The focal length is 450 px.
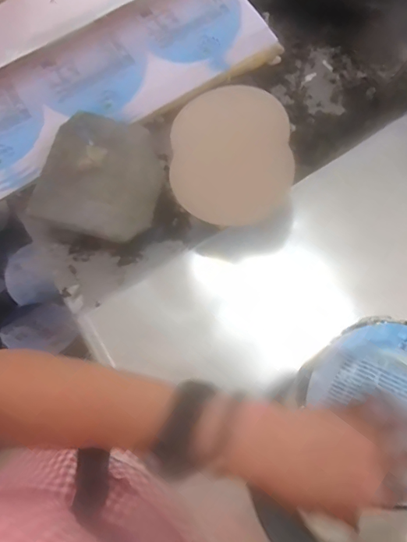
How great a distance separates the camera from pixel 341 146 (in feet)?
1.899

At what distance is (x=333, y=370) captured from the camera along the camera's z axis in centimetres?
40.8

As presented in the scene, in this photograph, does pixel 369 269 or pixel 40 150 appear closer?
pixel 369 269

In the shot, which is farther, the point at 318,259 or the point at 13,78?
the point at 13,78

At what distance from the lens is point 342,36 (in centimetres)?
63.5

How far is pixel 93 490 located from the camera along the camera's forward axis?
1.242ft

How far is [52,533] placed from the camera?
0.784ft

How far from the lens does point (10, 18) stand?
2.355 feet

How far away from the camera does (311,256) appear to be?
54.0 cm

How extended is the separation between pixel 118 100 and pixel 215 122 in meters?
0.177

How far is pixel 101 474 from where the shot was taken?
0.388 m

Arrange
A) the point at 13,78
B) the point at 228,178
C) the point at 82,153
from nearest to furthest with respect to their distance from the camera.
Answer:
the point at 228,178, the point at 82,153, the point at 13,78

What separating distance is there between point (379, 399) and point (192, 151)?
32.5cm

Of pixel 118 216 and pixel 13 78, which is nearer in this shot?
pixel 118 216

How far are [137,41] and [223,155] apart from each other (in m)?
0.253

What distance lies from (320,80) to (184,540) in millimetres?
584

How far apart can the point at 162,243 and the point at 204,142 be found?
0.446 ft

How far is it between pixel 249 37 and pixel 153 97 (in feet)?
0.521

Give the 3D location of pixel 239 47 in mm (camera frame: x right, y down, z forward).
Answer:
(52, -308, 602)

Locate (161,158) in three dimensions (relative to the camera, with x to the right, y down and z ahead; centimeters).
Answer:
(-5.0, -14.1, 56.1)

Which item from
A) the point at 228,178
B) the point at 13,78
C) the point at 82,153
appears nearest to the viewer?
the point at 228,178

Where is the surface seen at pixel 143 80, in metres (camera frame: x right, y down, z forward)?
(-0.079, -0.259, 0.610)

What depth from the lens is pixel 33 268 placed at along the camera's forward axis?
99.7 centimetres
